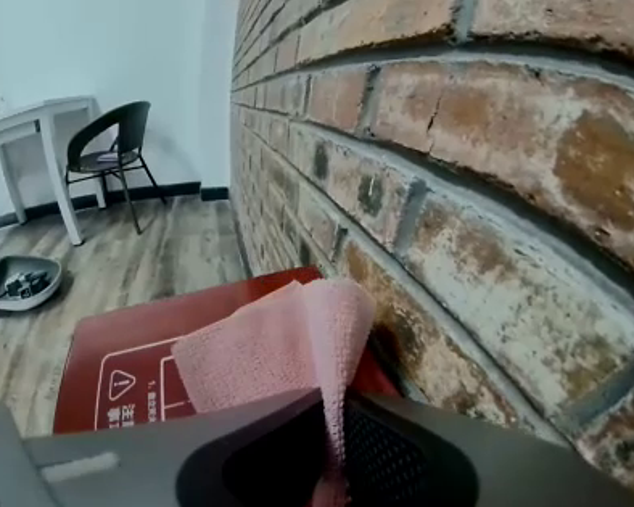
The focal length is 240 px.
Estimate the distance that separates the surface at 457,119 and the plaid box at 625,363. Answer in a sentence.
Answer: I don't see a plaid box.
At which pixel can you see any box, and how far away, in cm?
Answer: 131,361, 11.7cm
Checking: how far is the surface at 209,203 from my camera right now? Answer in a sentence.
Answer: The depth is 163.0cm.
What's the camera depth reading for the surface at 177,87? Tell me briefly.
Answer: 127.7cm from the camera.
